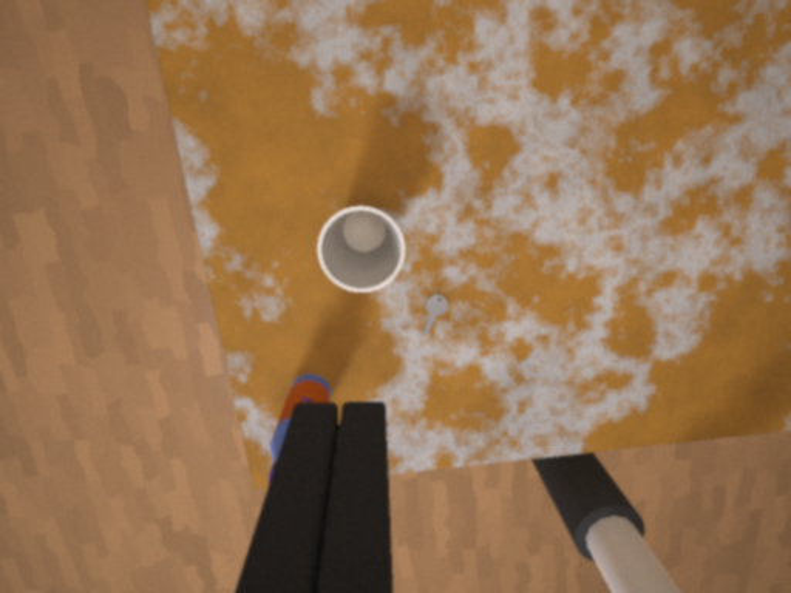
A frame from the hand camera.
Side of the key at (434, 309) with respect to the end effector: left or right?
right

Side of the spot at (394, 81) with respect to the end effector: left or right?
right

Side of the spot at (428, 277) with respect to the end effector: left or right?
right

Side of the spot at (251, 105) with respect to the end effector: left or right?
left

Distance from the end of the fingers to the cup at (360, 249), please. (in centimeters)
approximately 36.7 cm

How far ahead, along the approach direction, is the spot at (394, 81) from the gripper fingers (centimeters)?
approximately 37.2 cm

